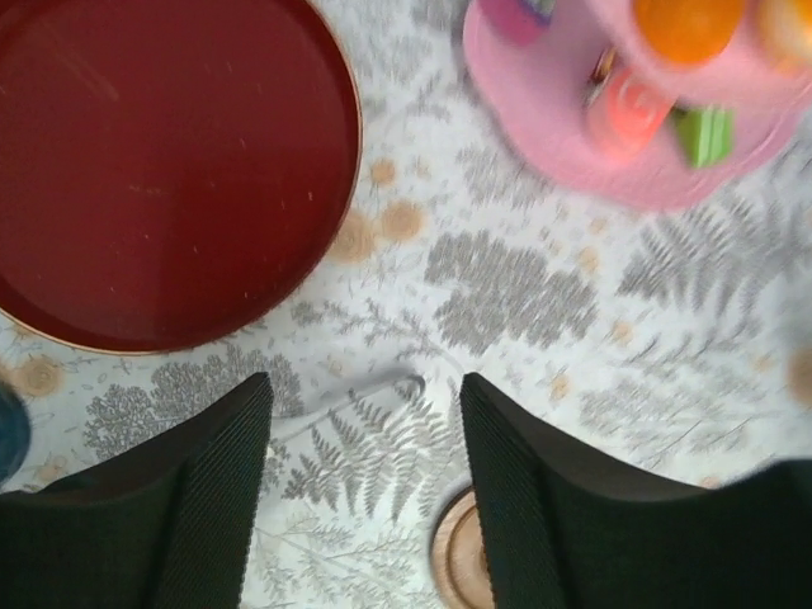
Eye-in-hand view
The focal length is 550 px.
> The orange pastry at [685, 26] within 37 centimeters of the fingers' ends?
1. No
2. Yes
2. Yes
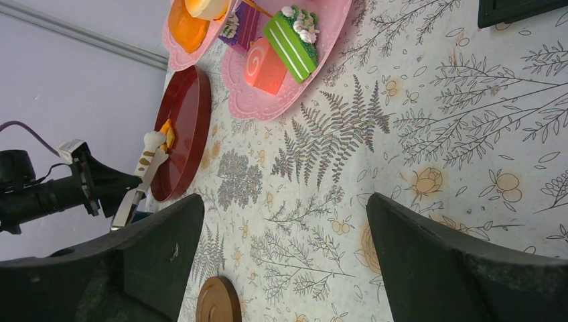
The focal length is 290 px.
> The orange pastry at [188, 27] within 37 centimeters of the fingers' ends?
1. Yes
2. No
1. Yes
